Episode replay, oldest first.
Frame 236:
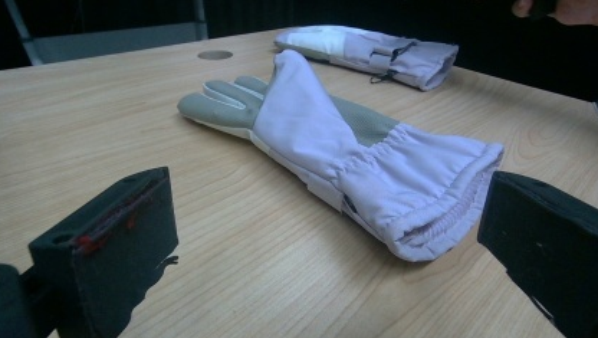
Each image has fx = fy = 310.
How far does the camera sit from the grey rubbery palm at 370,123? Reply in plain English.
Maybe 22.7 centimeters.
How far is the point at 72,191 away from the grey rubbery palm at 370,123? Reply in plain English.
Roughly 20.2 centimeters in a straight line.
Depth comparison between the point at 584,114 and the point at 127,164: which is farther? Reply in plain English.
The point at 584,114.
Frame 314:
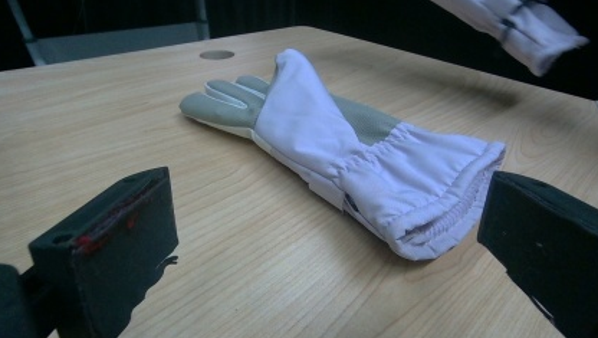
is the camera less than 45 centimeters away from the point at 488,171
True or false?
true
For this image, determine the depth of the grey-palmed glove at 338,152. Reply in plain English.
It's roughly 18.3 centimeters from the lens.
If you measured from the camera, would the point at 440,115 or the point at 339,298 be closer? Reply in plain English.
The point at 339,298 is closest.
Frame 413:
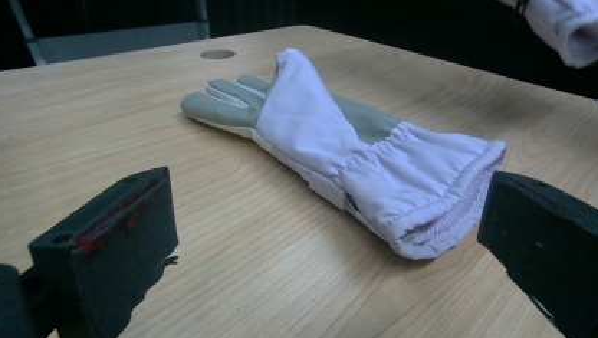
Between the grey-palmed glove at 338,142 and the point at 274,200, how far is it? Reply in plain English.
Somewhere around 5.3 centimeters.
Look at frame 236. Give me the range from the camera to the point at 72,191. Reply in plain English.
19.2 centimeters from the camera.
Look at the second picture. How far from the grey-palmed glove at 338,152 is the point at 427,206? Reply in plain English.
Roughly 5.8 centimeters.
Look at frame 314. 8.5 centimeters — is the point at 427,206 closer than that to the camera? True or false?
false
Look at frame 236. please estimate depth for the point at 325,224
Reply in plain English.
The camera is 17.9 centimeters from the point at 325,224.
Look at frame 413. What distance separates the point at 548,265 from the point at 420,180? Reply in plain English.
About 9.9 centimeters apart.
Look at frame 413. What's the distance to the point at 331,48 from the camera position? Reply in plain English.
The camera is 49.3 centimeters from the point at 331,48.
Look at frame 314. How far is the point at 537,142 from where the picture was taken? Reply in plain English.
Depth: 26.5 centimeters.
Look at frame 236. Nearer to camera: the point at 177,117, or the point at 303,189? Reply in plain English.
The closer one is the point at 303,189.
